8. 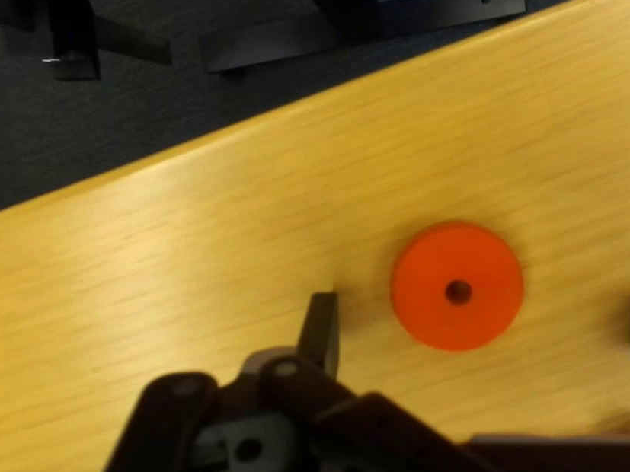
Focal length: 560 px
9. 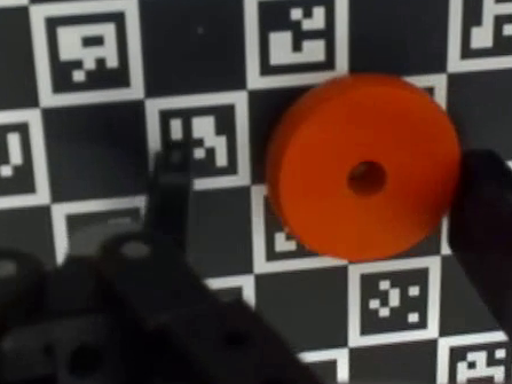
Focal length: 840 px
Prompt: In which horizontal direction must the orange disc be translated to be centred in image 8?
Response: left

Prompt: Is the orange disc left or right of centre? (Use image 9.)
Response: right

